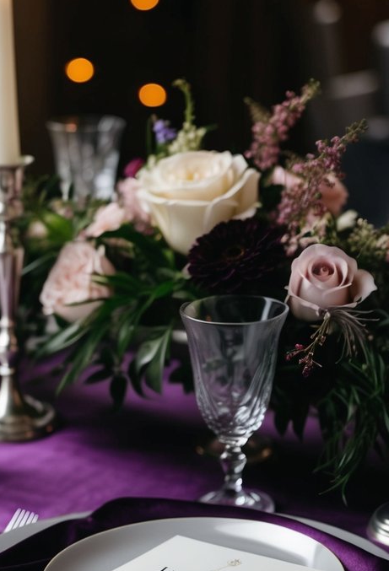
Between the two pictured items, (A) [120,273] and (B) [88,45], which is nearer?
(A) [120,273]

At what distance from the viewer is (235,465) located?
1033 mm

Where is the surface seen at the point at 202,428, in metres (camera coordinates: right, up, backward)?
(0.01, -0.16, -1.27)

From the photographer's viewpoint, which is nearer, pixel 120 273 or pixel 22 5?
pixel 120 273

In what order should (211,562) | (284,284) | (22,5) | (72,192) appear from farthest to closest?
1. (22,5)
2. (72,192)
3. (284,284)
4. (211,562)

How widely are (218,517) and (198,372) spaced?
0.42 ft

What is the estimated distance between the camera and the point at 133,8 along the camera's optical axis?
4.50 metres

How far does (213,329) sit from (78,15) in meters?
3.47

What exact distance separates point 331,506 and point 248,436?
0.12 metres

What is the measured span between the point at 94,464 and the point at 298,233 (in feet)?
1.04

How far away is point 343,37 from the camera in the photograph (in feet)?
22.4

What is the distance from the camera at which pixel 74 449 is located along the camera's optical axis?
1.21 m

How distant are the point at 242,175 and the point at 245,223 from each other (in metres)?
0.08

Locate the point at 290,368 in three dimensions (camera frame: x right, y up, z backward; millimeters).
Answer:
(92, -80, -1087)

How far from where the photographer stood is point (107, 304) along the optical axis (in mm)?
1198

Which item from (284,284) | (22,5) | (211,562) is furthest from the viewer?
(22,5)

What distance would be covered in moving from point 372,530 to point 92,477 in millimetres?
291

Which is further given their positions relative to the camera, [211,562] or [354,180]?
[354,180]

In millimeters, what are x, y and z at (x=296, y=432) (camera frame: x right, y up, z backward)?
(100, -144, -1111)

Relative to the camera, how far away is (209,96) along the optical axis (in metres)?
5.12

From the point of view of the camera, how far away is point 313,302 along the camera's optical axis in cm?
102

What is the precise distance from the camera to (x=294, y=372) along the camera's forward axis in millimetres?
1096

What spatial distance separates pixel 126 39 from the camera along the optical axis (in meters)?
4.50
